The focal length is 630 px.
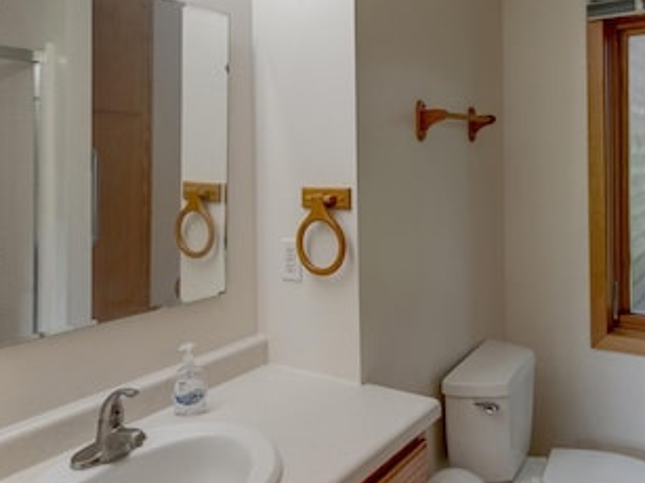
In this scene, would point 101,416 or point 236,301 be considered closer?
point 101,416

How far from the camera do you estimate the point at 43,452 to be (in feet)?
4.45

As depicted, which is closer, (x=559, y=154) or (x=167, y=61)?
(x=167, y=61)

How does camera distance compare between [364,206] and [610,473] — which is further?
[610,473]

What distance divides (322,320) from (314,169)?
427 mm

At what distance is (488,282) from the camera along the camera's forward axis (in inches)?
98.6

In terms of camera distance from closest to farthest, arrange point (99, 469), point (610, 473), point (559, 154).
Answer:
point (99, 469), point (610, 473), point (559, 154)

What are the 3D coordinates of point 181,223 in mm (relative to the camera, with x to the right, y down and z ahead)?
(-375, -53, 1676)

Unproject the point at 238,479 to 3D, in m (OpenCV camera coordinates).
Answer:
(-0.18, 0.49, 1.36)

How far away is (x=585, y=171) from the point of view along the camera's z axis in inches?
95.6

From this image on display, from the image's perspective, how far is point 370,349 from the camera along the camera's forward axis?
1.79 m

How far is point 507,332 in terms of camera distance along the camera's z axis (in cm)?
267

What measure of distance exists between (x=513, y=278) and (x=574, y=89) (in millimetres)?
805

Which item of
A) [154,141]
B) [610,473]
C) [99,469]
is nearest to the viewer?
[99,469]

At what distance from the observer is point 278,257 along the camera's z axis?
73.4 inches

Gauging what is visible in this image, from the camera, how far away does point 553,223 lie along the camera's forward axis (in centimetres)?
252

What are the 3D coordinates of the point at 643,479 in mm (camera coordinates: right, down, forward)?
(1016, 745, 2044)

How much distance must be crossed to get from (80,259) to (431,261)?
3.63ft

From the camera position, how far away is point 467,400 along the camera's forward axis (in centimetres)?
209

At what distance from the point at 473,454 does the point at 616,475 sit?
1.49 feet

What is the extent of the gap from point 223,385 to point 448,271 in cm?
87

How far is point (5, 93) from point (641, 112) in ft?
7.32

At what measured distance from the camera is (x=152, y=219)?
1607mm
